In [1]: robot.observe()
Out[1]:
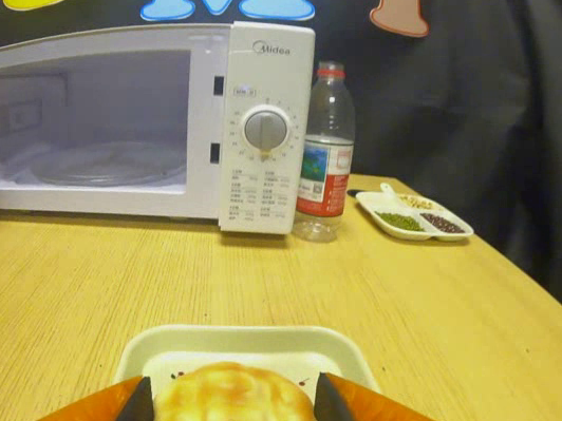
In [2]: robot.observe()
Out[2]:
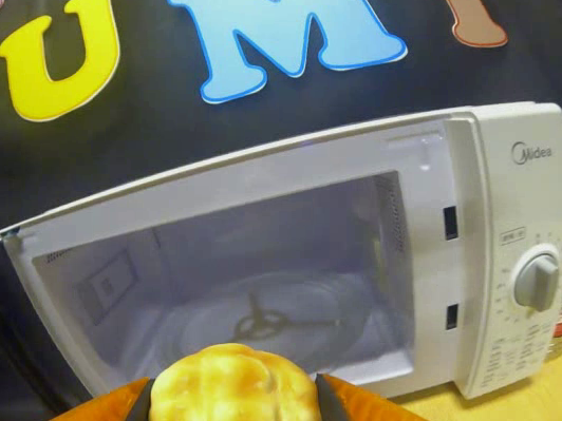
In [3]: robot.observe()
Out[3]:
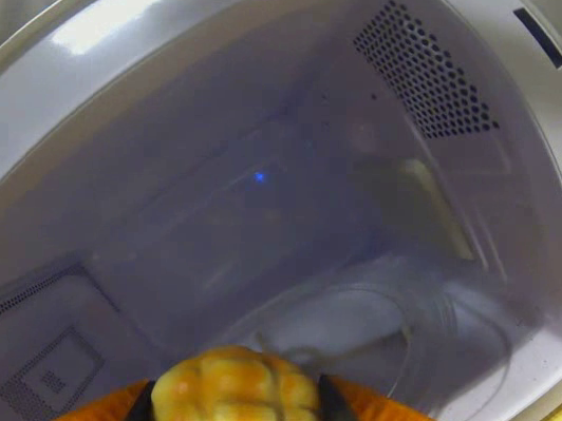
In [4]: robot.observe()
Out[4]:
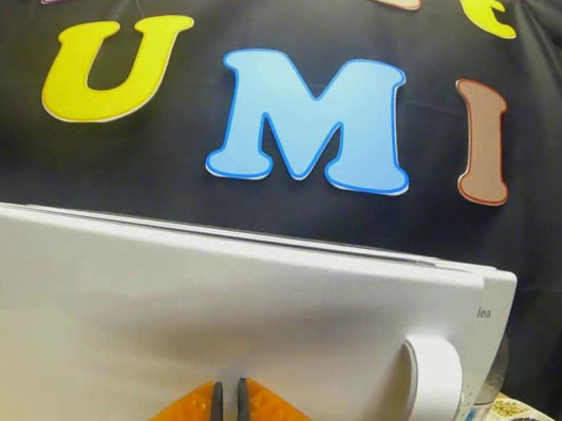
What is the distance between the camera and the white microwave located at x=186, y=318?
~13.9 cm.

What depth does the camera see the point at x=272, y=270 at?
~14.2 cm.

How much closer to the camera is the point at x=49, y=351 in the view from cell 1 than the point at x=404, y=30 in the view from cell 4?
46.1 cm.

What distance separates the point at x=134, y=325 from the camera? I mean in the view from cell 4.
~13.9 cm.

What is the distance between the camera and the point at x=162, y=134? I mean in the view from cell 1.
~35.6 cm.

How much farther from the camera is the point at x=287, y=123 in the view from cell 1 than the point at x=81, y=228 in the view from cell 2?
12.6 cm.

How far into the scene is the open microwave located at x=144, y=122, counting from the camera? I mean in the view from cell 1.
~34.9 cm.

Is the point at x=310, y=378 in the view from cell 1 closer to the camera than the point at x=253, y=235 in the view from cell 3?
Yep.

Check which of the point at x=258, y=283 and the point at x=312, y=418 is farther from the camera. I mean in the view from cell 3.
The point at x=258, y=283.

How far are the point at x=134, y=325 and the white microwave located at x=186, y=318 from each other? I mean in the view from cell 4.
~2.6 cm.

